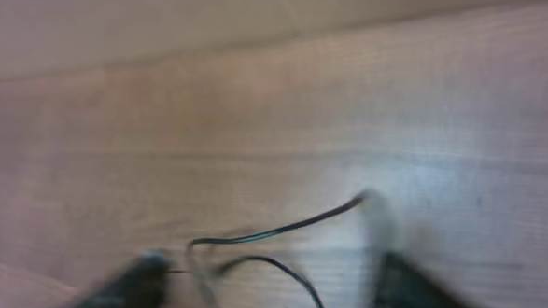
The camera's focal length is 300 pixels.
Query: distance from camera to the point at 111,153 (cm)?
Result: 50.6 cm
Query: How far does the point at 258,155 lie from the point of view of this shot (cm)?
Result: 39.0 cm
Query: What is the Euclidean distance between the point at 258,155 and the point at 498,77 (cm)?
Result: 27.4 cm
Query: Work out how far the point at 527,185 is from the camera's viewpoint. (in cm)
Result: 26.7 cm
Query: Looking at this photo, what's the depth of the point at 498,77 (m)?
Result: 0.295 m
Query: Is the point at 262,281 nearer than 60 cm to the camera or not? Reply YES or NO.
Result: YES
